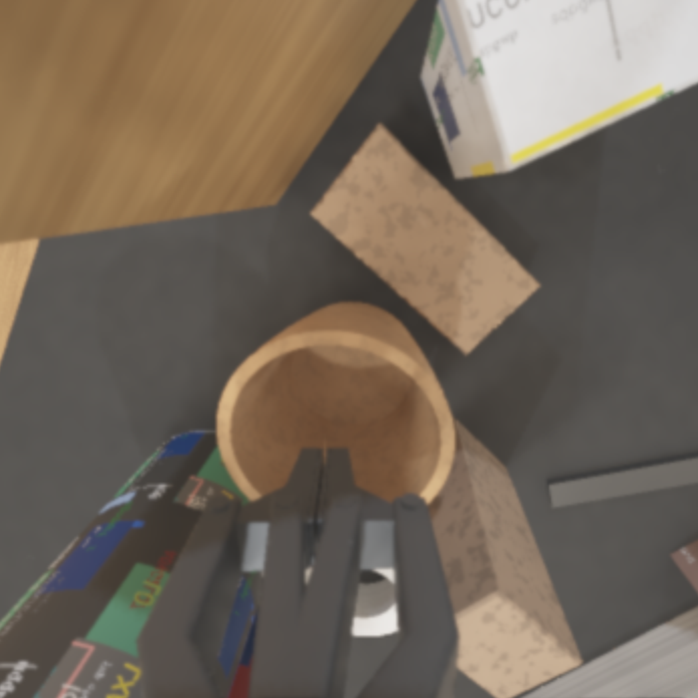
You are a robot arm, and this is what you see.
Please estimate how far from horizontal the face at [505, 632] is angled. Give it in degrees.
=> 0 deg
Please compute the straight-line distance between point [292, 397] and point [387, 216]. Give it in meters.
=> 0.074 m
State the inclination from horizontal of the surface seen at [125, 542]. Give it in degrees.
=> 90 deg
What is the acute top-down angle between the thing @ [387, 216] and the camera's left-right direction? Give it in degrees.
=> 40 deg
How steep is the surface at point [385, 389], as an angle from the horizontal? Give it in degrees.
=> 0 deg
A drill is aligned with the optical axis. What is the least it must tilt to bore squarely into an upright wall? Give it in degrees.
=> 69 deg
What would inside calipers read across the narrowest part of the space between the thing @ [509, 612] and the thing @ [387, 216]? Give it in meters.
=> 0.034 m
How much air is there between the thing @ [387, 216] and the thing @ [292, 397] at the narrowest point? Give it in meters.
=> 0.008 m
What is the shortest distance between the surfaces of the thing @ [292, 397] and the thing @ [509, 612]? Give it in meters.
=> 0.012 m
